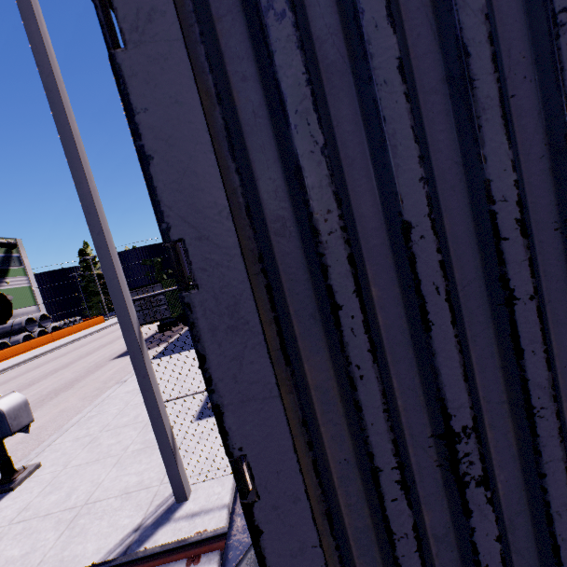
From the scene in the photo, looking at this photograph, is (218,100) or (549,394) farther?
(549,394)

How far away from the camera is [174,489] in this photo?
4.25 meters

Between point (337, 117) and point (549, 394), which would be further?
point (549, 394)

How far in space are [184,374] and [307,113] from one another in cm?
1038

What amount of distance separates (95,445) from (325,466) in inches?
303

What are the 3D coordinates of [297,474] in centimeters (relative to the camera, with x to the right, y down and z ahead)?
(5, 61, 96)

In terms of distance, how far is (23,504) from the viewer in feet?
17.0

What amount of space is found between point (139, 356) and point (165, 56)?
13.0ft

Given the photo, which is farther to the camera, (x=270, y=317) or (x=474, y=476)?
(x=474, y=476)

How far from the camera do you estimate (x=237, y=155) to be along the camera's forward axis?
0.92 m

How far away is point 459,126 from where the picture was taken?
938 mm

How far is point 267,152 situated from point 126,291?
3.80 metres

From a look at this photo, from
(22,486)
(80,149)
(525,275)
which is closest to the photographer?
(525,275)

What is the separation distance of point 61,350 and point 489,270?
33890 mm

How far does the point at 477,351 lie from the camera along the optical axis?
1017 mm

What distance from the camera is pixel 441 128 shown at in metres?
0.95

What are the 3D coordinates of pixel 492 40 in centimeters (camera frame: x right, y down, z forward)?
(63, -73, 90)

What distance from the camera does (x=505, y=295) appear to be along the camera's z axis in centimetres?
97

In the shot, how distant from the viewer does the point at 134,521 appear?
4.15 metres

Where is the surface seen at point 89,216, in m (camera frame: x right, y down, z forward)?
(-2.52, -0.87, 3.88)

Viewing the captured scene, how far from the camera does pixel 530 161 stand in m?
0.96

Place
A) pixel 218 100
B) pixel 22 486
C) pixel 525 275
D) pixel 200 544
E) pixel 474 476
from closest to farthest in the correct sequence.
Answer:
1. pixel 218 100
2. pixel 525 275
3. pixel 474 476
4. pixel 200 544
5. pixel 22 486

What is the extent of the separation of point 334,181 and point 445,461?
3.37ft
